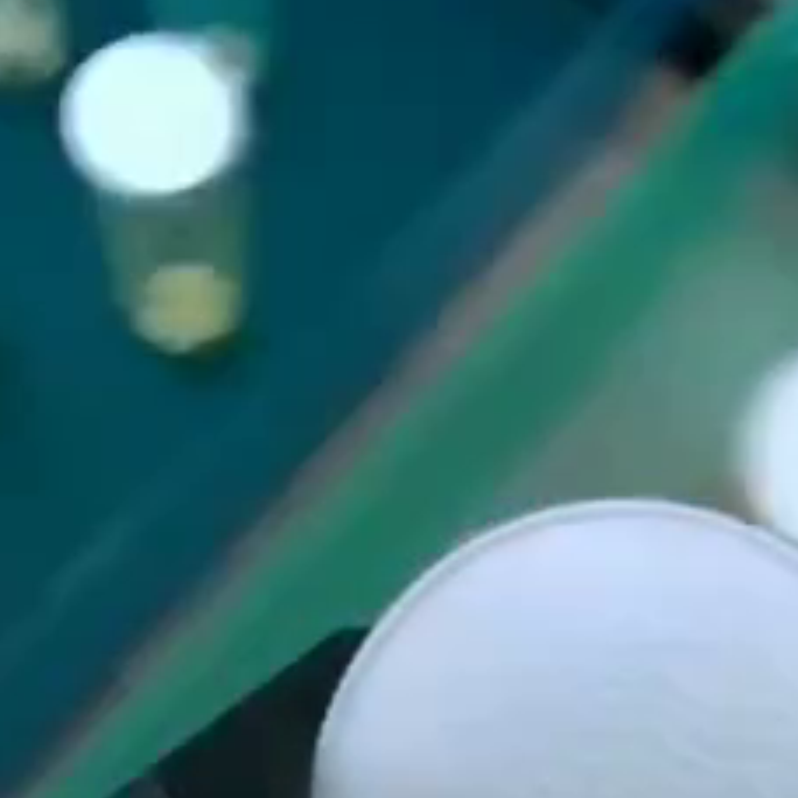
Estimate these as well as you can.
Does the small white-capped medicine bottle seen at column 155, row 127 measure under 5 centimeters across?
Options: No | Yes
Yes
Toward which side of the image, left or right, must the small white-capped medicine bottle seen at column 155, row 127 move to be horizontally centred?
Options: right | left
right
